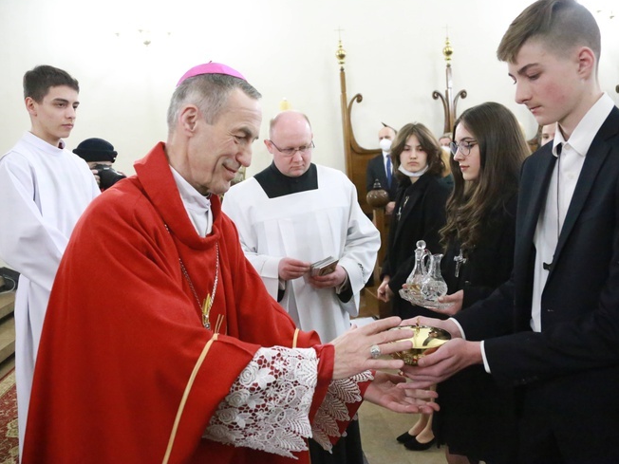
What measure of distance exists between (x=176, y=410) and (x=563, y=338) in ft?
3.43

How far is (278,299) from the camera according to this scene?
9.37 feet

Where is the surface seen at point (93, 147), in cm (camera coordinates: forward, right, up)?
(436, -184, 72)

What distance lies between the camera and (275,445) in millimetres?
1319

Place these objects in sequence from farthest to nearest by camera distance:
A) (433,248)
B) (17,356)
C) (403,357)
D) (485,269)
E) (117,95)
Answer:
(117,95), (433,248), (17,356), (485,269), (403,357)

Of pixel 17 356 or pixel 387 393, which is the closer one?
pixel 387 393

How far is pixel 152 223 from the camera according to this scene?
1.45 m

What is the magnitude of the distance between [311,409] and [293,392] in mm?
221

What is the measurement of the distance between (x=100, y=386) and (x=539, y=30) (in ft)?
4.99

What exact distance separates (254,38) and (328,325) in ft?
20.2

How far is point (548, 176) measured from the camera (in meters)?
1.61

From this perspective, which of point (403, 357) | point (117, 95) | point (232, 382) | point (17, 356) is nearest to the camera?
point (232, 382)

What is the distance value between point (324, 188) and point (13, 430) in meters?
2.84

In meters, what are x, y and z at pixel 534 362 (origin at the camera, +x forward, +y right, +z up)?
(1.49, 0.64, -0.38)

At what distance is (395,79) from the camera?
832cm

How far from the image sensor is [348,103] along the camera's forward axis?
8.17 metres

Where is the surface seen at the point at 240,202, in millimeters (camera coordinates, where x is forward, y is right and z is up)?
(3037, -408, 175)

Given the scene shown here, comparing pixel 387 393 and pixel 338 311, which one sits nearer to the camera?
pixel 387 393

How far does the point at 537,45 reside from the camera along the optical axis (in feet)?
4.80

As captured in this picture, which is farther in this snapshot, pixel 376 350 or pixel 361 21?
pixel 361 21

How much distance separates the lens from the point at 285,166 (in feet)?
9.82

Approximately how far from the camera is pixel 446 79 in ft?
27.1

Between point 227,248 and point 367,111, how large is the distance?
6.87 metres
